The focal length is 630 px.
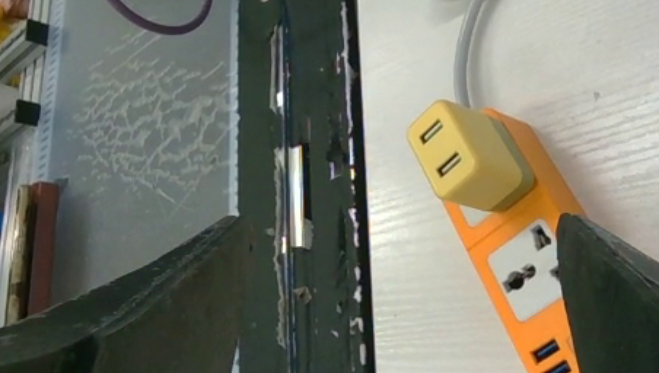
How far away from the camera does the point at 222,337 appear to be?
13.1 cm

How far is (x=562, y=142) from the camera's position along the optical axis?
0.968ft

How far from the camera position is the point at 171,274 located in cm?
10.9

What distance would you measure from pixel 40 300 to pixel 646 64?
60.5 cm

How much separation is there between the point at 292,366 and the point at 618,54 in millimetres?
266

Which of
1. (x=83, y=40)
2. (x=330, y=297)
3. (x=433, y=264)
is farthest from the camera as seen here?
(x=83, y=40)

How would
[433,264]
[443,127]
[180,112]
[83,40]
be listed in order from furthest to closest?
1. [83,40]
2. [180,112]
3. [433,264]
4. [443,127]

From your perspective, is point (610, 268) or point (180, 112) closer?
point (610, 268)

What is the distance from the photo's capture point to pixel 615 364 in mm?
103

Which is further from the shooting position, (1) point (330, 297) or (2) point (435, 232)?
(1) point (330, 297)

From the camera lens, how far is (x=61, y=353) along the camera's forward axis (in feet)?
0.251

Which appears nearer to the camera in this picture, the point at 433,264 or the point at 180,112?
the point at 433,264

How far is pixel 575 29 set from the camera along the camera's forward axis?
29.8 cm

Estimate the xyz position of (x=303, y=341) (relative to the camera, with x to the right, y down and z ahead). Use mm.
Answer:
(-14, 97, 405)

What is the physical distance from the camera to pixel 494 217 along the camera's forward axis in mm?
283

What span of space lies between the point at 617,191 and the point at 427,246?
0.362 ft

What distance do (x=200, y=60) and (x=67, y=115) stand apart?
25.6 cm

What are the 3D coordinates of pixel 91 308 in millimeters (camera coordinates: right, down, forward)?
(-34, 17, 96)

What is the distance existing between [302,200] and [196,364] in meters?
0.312

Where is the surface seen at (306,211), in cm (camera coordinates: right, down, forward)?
(-1.3, 1.7, 42.4)

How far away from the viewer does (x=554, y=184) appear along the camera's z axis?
0.276 metres

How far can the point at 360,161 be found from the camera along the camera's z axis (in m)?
0.398
